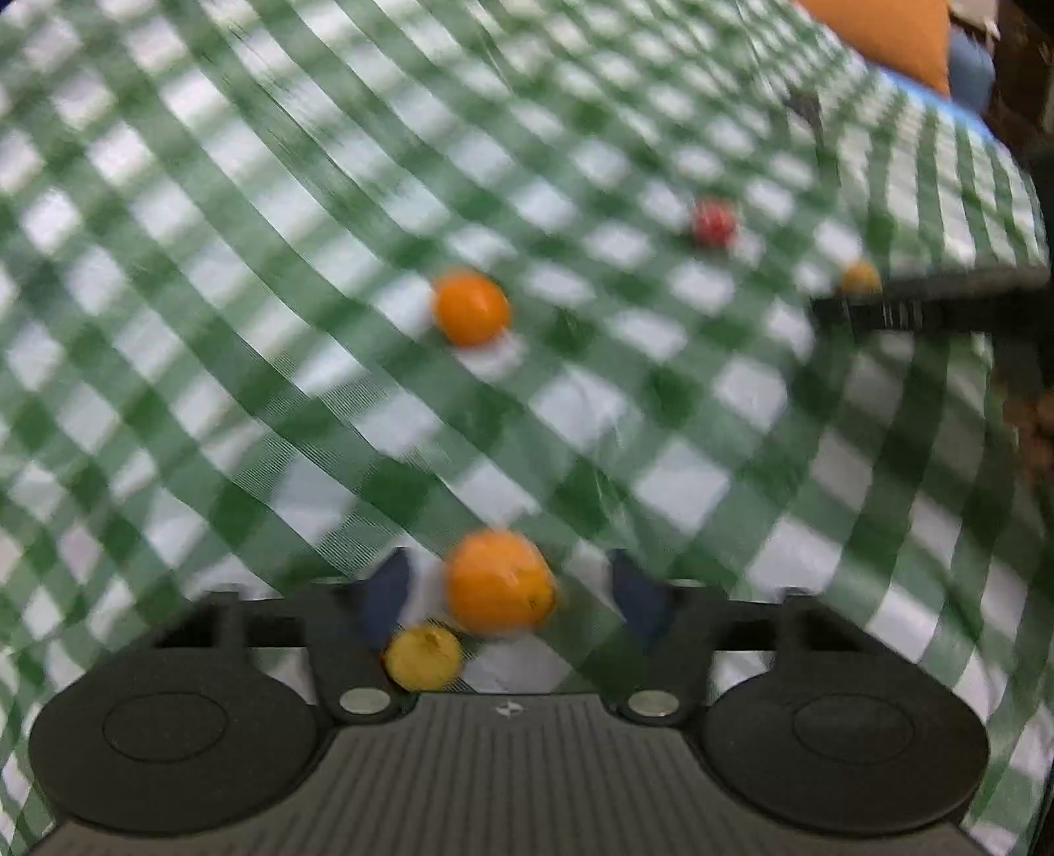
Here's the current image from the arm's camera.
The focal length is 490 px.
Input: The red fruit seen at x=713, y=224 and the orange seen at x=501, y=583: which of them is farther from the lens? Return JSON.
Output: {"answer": "red fruit"}
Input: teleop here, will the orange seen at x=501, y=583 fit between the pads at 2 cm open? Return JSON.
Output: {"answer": false}
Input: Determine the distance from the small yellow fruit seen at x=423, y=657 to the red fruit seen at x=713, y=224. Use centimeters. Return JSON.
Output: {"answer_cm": 27.4}
